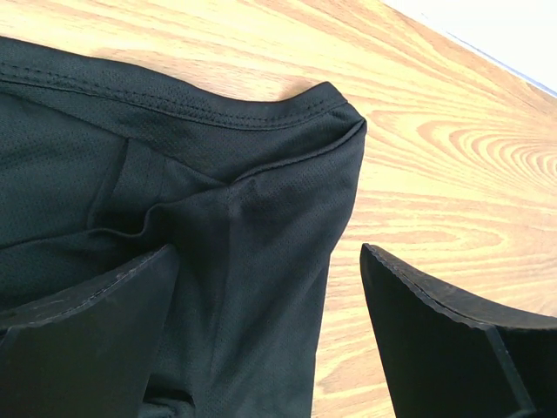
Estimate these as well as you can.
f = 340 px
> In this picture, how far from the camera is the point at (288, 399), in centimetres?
Somewhere near 19.6 centimetres.
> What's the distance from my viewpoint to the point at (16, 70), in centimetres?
That's 11.3 centimetres.
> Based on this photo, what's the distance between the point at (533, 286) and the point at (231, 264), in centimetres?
Around 34.4 centimetres, point to point.
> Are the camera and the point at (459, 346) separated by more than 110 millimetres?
no
